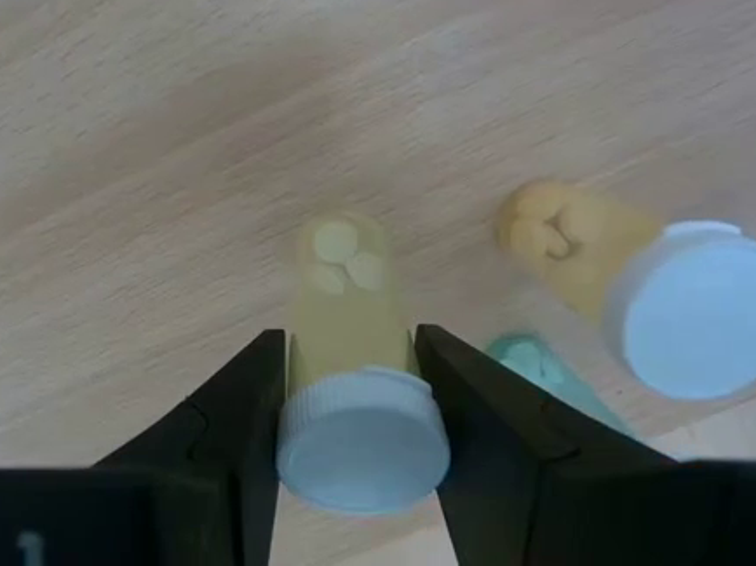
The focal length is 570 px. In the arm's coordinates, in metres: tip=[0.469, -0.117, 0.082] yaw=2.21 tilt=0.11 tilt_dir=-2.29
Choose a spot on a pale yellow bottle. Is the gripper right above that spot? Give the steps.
Pale yellow bottle: at (352, 392)
Spot straight below the gripper: (350, 349)
Error right in the image ≈ -0.002 m
Error up in the image ≈ 0.006 m (measured in the arm's xy plane; from this camera angle, the point appears below the landing spot)
Image right, in the arm's axes = (cos(yaw), sin(yaw)) = (cos(2.21), sin(2.21)) = (-0.597, 0.803)
Image up, in the arm's axes = (-sin(yaw), cos(yaw)) = (-0.803, -0.597)
Move = error right × image right + error up × image up = -0.002 × (-0.597, 0.803) + 0.006 × (-0.803, -0.597) = (-0.004, -0.005) m
Target = tip + move = (0.469, -0.117) + (-0.004, -0.005) = (0.465, -0.122) m
Distance to move = √((-0.004)² + (-0.005)²) = 0.006 m
Lined up (within 0.02 m)? 0.006 < 0.02, so yes
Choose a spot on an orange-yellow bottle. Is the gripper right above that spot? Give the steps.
Orange-yellow bottle: at (636, 279)
Spot straight below the gripper: (350, 349)
Error right in the image ≈ 0.042 m
Error up in the image ≈ 0.019 m
Image right, in the arm's axes = (cos(yaw), sin(yaw)) = (cos(2.21), sin(2.21)) = (-0.597, 0.803)
Image up, in the arm's axes = (-sin(yaw), cos(yaw)) = (-0.803, -0.597)
Move = error right × image right + error up × image up = 0.042 × (-0.597, 0.803) + 0.019 × (-0.803, -0.597) = (-0.040, 0.022) m
Target = tip + move = (0.469, -0.117) + (-0.040, 0.022) = (0.429, -0.095) m
Distance to move = √((-0.040)² + 0.022²) = 0.046 m
Lined up (within 0.02 m)? 0.046 ≥ 0.02, so no
